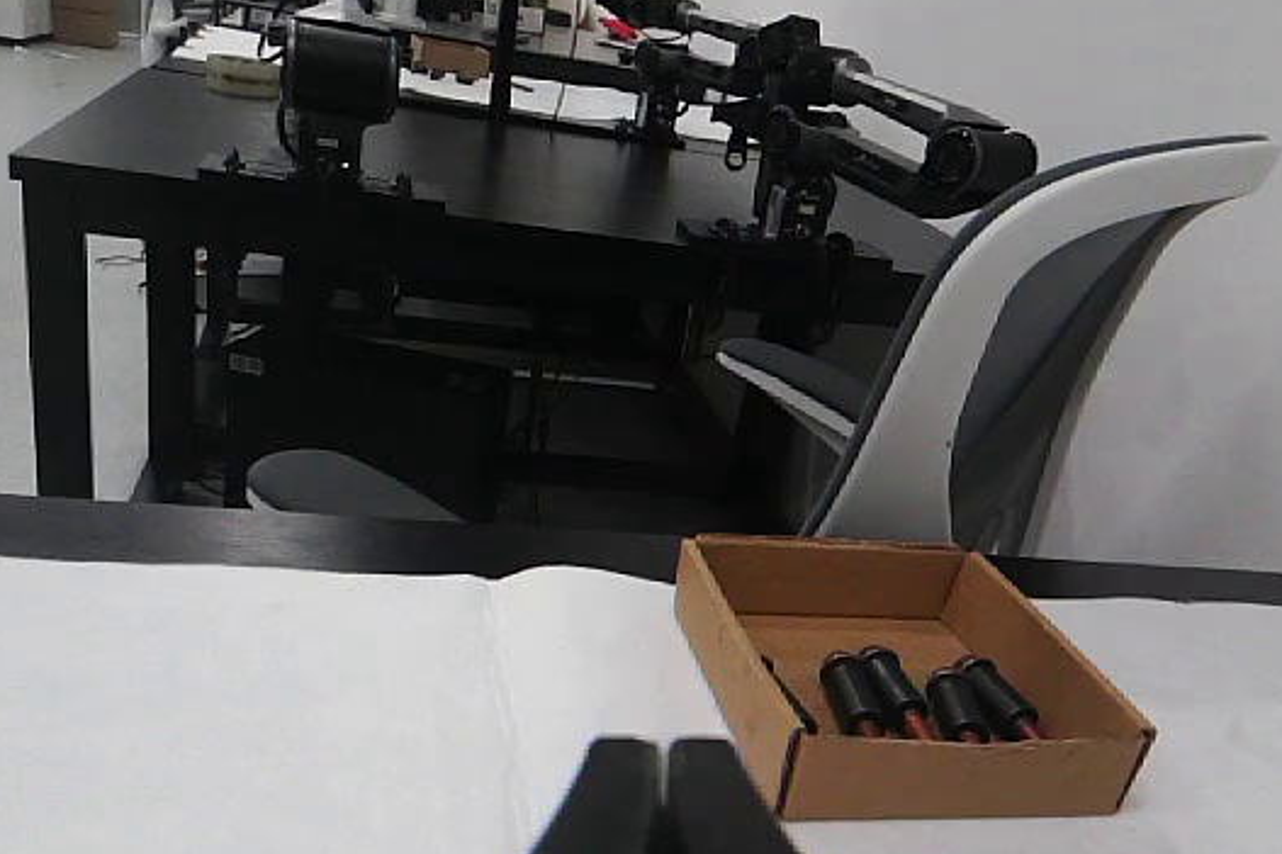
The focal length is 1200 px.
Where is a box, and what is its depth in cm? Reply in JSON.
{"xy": [786, 602], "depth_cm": 58.6}
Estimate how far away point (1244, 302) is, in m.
1.17
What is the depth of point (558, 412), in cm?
251.0
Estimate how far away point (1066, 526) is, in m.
1.43
